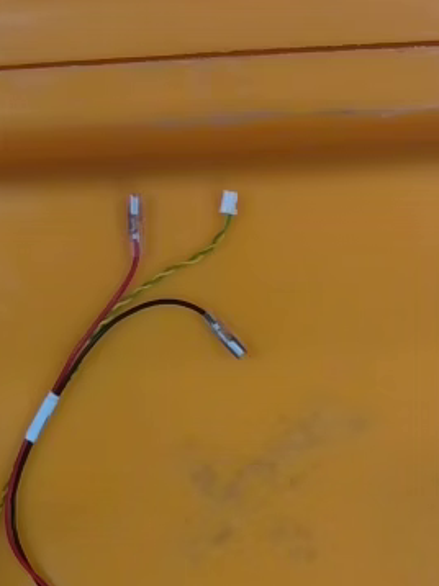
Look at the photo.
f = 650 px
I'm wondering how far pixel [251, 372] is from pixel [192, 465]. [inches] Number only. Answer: 1.8
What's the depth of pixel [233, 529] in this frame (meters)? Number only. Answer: 0.265
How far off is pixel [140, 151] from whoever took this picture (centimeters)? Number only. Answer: 23.3
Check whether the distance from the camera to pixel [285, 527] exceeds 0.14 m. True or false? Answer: True.
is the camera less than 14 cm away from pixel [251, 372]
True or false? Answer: False.
